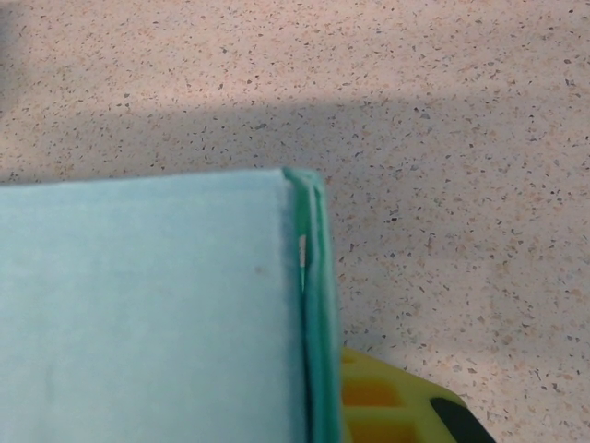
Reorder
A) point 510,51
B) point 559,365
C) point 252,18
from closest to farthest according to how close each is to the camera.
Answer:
point 559,365 → point 510,51 → point 252,18

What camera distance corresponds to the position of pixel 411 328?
0.178m

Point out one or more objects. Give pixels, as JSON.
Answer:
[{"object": "box panel", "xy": [138, 304]}]

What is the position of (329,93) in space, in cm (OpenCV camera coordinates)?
(2.1, -8.5, 23.3)

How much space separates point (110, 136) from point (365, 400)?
0.816 ft

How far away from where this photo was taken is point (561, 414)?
0.514ft

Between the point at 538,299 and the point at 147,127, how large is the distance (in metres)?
0.254

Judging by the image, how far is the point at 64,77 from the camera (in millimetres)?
277

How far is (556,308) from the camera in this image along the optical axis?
6.72 inches

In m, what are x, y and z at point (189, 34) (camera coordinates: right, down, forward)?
(-0.081, -0.144, 0.271)

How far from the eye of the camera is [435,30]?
0.776ft

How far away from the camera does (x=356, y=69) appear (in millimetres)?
236

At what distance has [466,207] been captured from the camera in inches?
7.63

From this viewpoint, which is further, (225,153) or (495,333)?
(225,153)

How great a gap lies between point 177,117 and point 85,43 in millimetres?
121

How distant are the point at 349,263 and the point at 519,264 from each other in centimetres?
8.5

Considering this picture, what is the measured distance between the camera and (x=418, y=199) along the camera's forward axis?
0.200 metres

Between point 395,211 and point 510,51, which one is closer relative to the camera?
point 395,211
